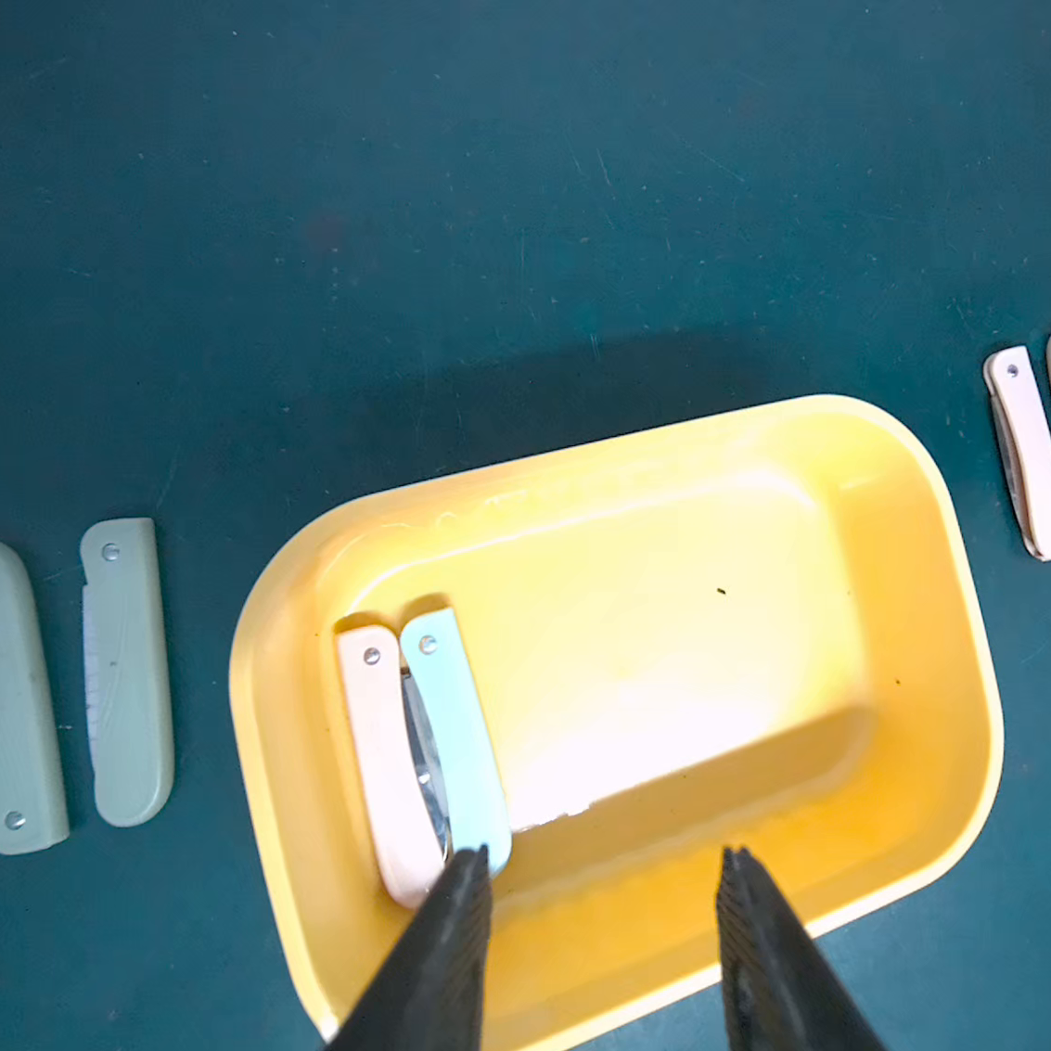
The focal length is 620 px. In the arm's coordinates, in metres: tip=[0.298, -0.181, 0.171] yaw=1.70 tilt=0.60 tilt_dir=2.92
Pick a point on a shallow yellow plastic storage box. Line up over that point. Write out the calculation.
Shallow yellow plastic storage box: at (708, 585)
Going straight down, the gripper lands at: (522, 717)
Gap right in the image ≈ 0.078 m
Gap up in the image ≈ 0.048 m
Image right, in the arm's axes = (cos(yaw), sin(yaw)) = (cos(1.70), sin(1.70)) = (-0.129, 0.992)
Image up, in the arm's axes = (-sin(yaw), cos(yaw)) = (-0.992, -0.129)
Move = gap right × image right + gap up × image up = 0.078 × (-0.129, 0.992) + 0.048 × (-0.992, -0.129) = (-0.058, 0.071) m
Target = tip + move = (0.298, -0.181) + (-0.058, 0.071) = (0.240, -0.110) m
Length of the move = √((-0.058)² + 0.071²) = 0.092 m
Lined up before moving (within 0.02 m)? 0.092 ≥ 0.02, so no
